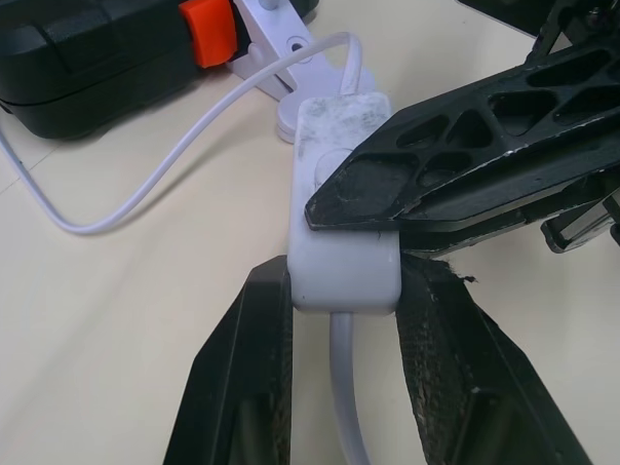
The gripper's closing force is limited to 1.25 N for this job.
Of the point at (x=342, y=270) and the surface at (x=274, y=1), which has the smaller depth?
the point at (x=342, y=270)
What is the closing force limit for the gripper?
1.25 N
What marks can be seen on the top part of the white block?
It has faint grey smudges or scuffs.
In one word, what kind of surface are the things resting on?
Tabletop
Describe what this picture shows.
Black gripper fingers are around a white box-shaped object with a pale cord at each end, while another black jaw reaches in from the right and a black case with an orange latch sits behind.
